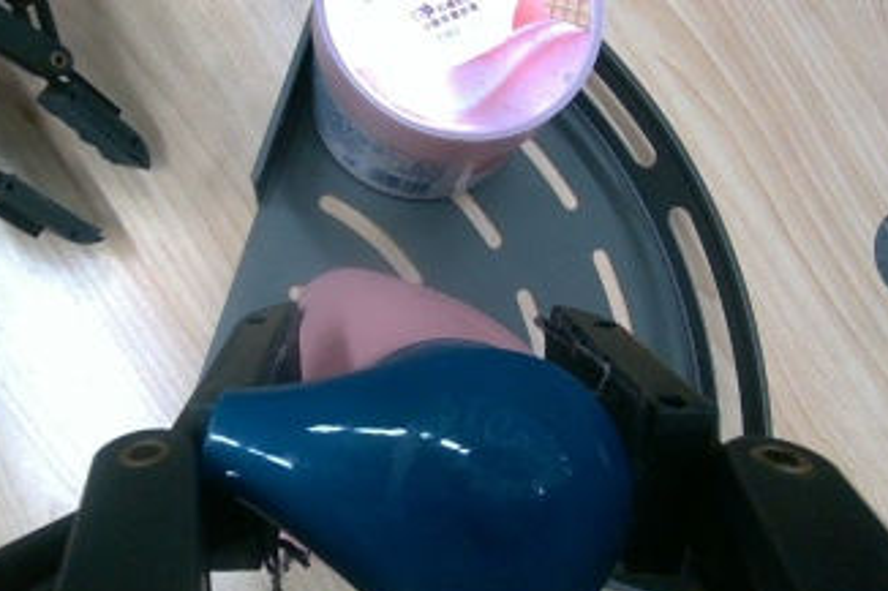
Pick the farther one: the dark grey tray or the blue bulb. the dark grey tray
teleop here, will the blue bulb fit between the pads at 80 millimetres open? yes
